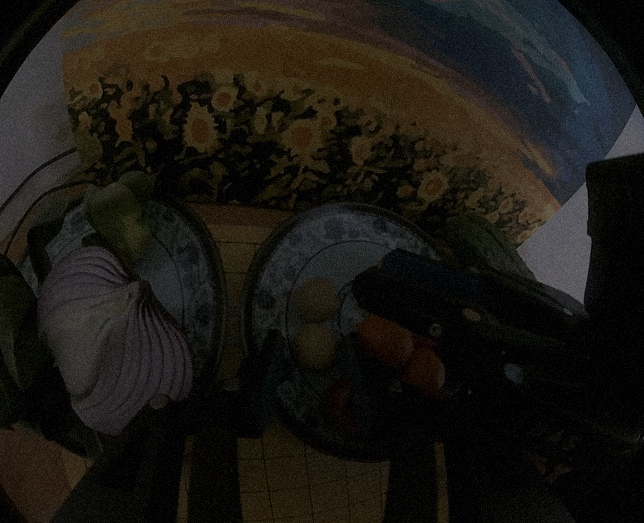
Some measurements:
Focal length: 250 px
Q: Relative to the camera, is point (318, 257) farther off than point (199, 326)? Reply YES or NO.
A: YES.
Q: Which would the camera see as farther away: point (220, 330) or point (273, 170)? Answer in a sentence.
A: Of point (220, 330) and point (273, 170), the one with the larger depth is point (273, 170).
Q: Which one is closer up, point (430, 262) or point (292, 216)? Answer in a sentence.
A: Out of point (430, 262) and point (292, 216), closest to the camera is point (430, 262).
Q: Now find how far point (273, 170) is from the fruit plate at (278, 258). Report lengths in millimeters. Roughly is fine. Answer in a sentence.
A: The estimated distance from point (273, 170) to the fruit plate at (278, 258) is 60mm.
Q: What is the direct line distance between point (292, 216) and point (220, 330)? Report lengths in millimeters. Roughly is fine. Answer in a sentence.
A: Going straight from point (292, 216) to point (220, 330) covers 83mm.
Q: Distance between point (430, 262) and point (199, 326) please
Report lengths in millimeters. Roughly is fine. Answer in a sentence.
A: Measured point to point, point (430, 262) and point (199, 326) are 121mm apart.
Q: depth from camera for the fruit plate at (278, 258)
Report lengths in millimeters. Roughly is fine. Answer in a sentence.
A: The fruit plate at (278, 258) has a depth from the camera of 149mm.
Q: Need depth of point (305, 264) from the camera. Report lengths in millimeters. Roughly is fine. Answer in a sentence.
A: The distance between the lens and point (305, 264) is 159mm.
